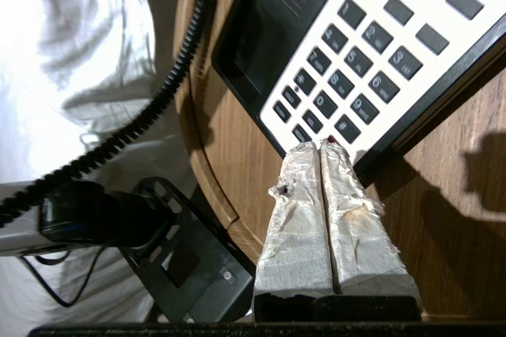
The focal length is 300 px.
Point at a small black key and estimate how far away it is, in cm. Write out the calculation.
Location: (404, 61)
Endpoints: (394, 53), (415, 72)
Apparent span = √((415 − 394)² + (72 − 53)²) = 28 px
Actual span ≈ 1.5 cm
Depth = focal length × actual span ÷ apparent span = 300 × 1.5 ÷ 28 = 16.1 cm
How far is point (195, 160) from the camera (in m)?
0.300
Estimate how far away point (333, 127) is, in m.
0.183
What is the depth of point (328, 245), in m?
0.080
